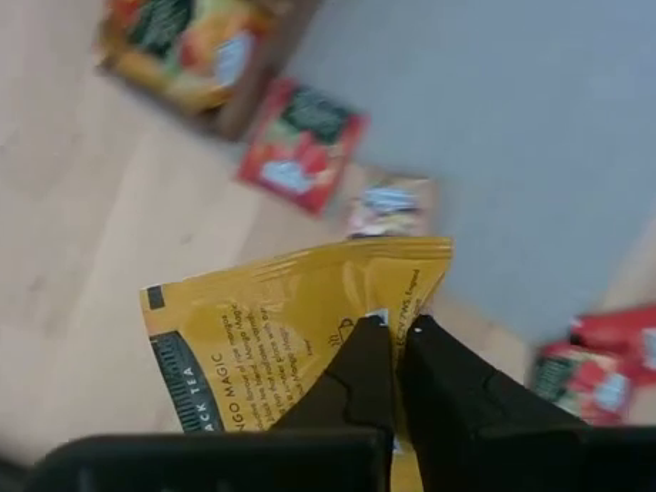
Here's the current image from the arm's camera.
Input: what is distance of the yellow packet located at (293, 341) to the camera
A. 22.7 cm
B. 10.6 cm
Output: B. 10.6 cm
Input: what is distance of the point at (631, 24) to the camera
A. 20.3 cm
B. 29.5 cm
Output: B. 29.5 cm
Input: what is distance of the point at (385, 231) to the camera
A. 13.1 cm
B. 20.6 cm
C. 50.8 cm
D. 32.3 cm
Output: D. 32.3 cm
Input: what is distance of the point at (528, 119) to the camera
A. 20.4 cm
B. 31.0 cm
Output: B. 31.0 cm
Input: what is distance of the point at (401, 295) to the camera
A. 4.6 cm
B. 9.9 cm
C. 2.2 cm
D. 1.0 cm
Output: B. 9.9 cm
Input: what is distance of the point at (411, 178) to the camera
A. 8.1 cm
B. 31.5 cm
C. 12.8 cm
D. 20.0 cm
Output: B. 31.5 cm
